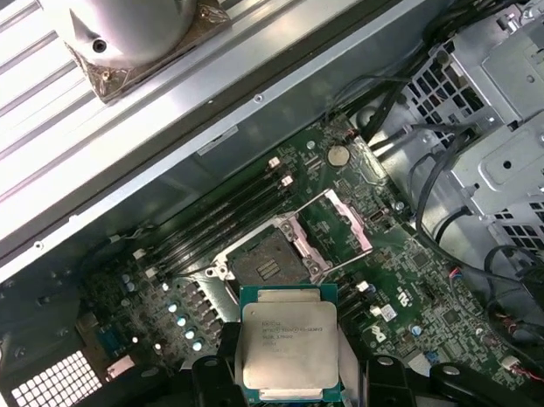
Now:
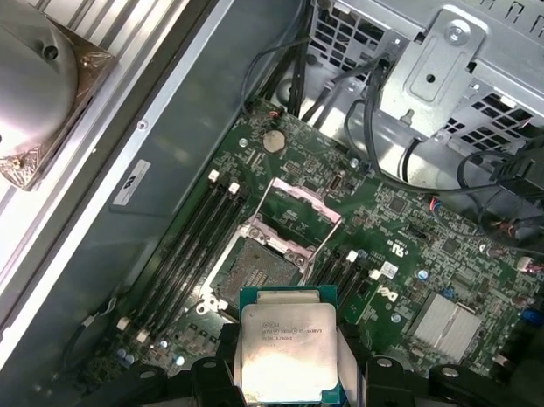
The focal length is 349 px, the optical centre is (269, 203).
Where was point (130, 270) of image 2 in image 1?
[165, 211]
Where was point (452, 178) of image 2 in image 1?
[479, 258]
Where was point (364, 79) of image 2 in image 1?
[441, 136]
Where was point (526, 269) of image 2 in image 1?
[510, 368]
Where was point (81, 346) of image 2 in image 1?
[97, 257]
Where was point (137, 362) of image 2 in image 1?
[134, 293]
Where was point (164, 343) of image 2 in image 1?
[165, 287]
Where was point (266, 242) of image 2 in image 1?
[292, 240]
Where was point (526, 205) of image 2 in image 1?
[537, 311]
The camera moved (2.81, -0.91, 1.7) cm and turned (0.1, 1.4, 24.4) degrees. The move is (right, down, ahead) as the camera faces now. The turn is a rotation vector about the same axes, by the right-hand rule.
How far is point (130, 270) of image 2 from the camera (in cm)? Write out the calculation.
Same point in image 1: (165, 211)
Lens distortion: small
Without the rotation = (165, 211) rotated by (-0.1, -1.4, -24.4) degrees = (169, 256)
Parallax in x = 169 − 130 = 39 px
Pixels from centre = 169 − 269 = -100 px
Depth = (focal length × move right − pixels from centre × move ahead) ÷ parallax = (349 × 2.81 − (-100) × 1.7) ÷ 39 = (980.69 − (-170)) ÷ 39 = 1150.69 ÷ 39 = 29.5 cm
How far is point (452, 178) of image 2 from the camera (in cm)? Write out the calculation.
Same point in image 1: (479, 258)
Lens distortion: small
Without the rotation = (479, 258) rotated by (-0.1, -1.4, -24.4) degrees = (472, 169)
Parallax in x = 472 − 452 = 20 px
Pixels from centre = 472 − 269 = 203 px
Depth = (focal length × move right − pixels from centre × move ahead) ÷ parallax = (349 × 2.81 − 203 × 1.7) ÷ 20 = (980.69 − 345.1) ÷ 20 = 635.59 ÷ 20 = 31.8 cm
